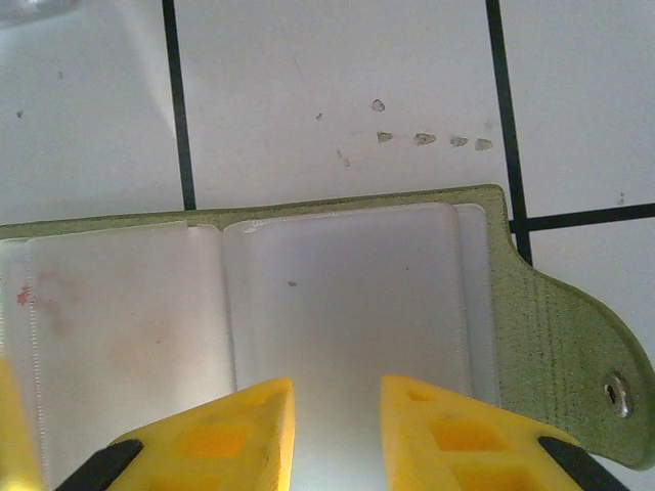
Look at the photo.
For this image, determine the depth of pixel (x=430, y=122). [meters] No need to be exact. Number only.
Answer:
0.12
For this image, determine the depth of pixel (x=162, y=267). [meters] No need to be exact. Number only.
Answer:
0.12
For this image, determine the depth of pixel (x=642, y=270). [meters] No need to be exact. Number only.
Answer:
0.12
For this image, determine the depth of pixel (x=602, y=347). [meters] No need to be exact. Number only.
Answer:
0.11
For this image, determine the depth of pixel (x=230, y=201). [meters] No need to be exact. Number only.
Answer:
0.13
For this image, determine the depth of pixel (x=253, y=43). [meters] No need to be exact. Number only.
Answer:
0.13
